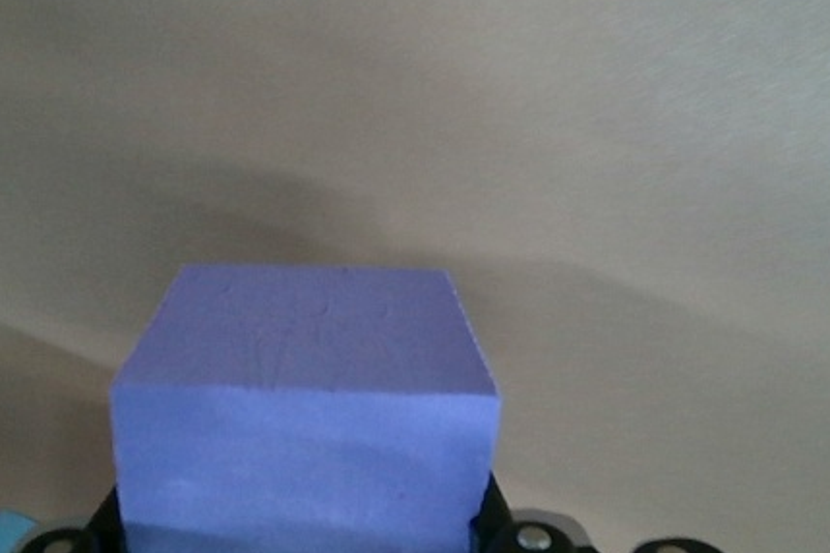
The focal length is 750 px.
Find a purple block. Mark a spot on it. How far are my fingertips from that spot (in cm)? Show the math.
Where the fingertips would meet: at (311, 466), depth ≈ 16.4 cm
Purple block: at (306, 412), depth ≈ 11.1 cm
Ahead = object depth − fingertip depth = 11.1 − 16.4 = -5.3 cm
Right of the fingertips ≈ 0.3 cm
Down from the fingertips ≈ -2.7 cm
Straight-line distance = √(ahead² + right² + down²) = √((-5.3)² + 0.3² + (-2.7)²) = 6.0 cm
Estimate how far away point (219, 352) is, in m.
0.121
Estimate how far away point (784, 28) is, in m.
0.209
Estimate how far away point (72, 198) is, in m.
0.254
